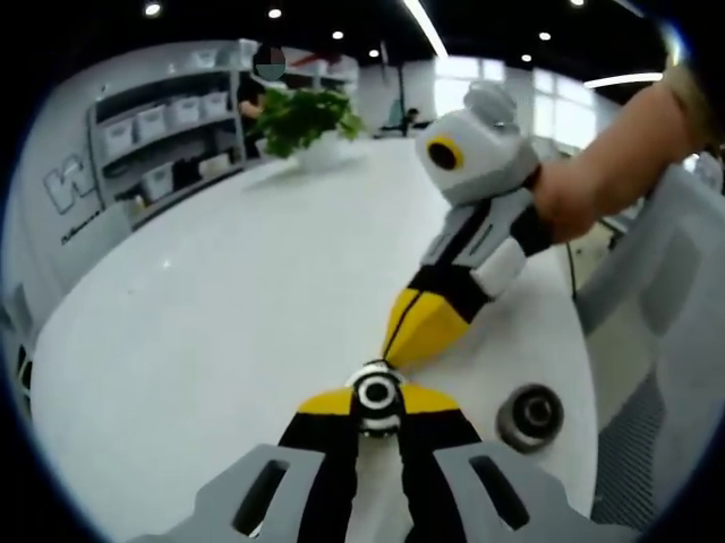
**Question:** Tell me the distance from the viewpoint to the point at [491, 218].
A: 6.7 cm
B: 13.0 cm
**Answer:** B

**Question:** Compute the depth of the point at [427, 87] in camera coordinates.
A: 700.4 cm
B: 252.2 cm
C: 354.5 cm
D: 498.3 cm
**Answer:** C

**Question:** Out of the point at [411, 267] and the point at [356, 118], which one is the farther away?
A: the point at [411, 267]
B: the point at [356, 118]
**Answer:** B

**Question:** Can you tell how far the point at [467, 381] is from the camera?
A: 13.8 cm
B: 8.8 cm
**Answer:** A

